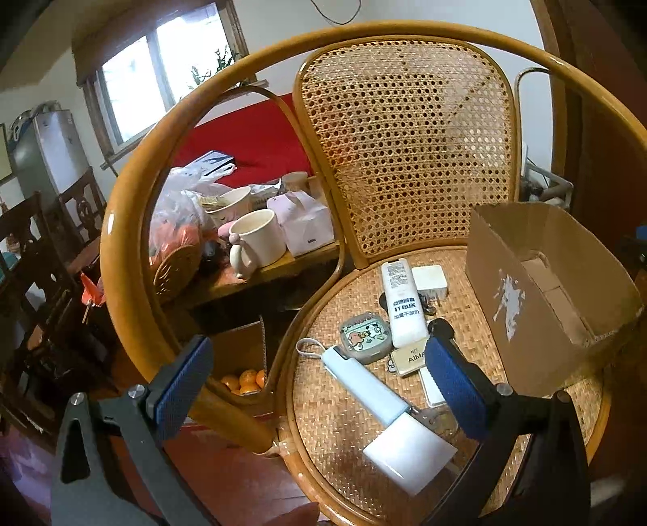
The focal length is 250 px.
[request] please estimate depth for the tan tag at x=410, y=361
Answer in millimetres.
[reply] Around 237 millimetres.
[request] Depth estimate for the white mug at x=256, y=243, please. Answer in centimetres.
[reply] About 46.3 centimetres.
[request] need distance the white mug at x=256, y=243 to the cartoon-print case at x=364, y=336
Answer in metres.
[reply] Around 0.285 metres.
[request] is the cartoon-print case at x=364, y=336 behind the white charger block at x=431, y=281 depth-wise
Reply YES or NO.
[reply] NO
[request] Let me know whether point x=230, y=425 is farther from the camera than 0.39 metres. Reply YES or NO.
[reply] NO
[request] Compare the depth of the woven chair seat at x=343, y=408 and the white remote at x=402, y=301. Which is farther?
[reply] That would be the white remote.
